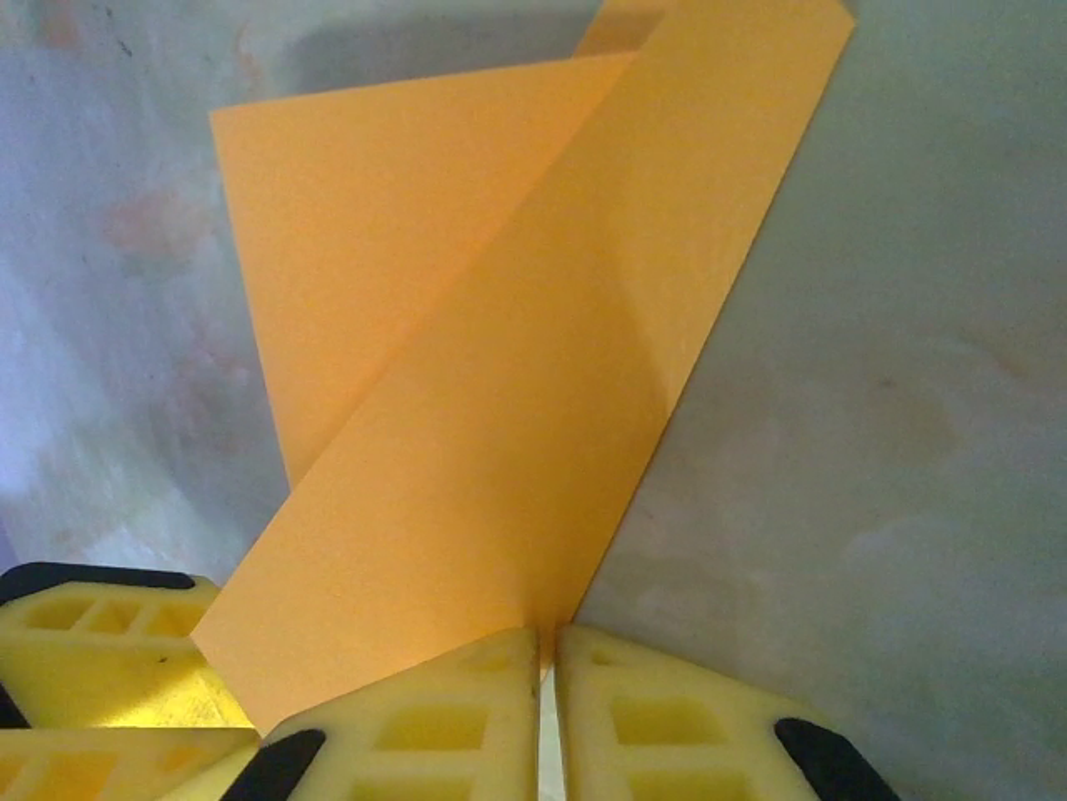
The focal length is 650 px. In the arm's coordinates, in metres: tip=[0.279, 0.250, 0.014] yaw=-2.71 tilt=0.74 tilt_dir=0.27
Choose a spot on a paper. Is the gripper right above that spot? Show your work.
Paper: pixel (454, 521)
Spot straight below the gripper: (563, 645)
Error right in the image ≈ -0.014 m
Error up in the image ≈ 0.018 m
Image right, in the arm's axes = (cos(yaw), sin(yaw)) = (cos(-2.71), sin(-2.71)) = (-0.908, -0.418)
Image up, in the arm's axes = (-sin(yaw), cos(yaw)) = (0.418, -0.908)
Move = error right × image right + error up × image up = -0.014 × (-0.908, -0.418) + 0.018 × (0.418, -0.908) = (0.020, -0.010) m
New position = tip + move = (0.279, 0.250) + (0.020, -0.010) = (0.299, 0.240) m
Length of the move = √(0.020² + (-0.010)²) = 0.022 m
Lined up (within 0.02 m)? 0.022 ≥ 0.02, so no
